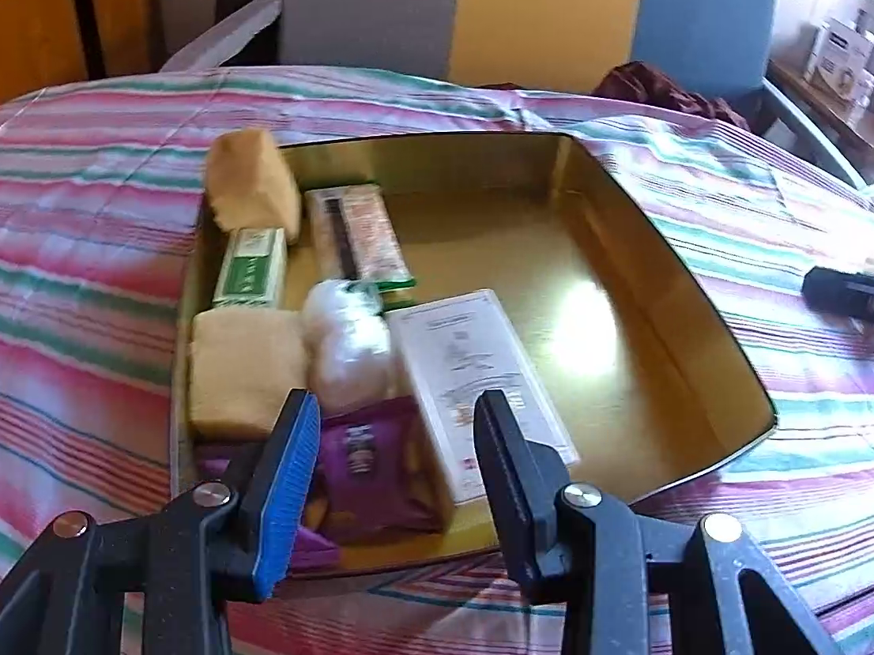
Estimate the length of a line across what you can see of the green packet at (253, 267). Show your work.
Real span ≈ 3.8 cm
Edges: (221, 267), (285, 267)
Span in pixels = 285 - 221 = 64 px
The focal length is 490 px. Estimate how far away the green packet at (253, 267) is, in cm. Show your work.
Depth = focal length · real span / span in pixels = 490 · 3.8 / 64 = 29.1 cm
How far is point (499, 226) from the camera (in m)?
0.355
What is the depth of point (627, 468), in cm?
22.2
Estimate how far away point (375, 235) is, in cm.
31.3
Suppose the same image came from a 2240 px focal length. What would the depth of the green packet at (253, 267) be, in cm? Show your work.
Depth = focal length · real span / span in pixels = 2240 · 3.8 / 64 = 133.0 cm
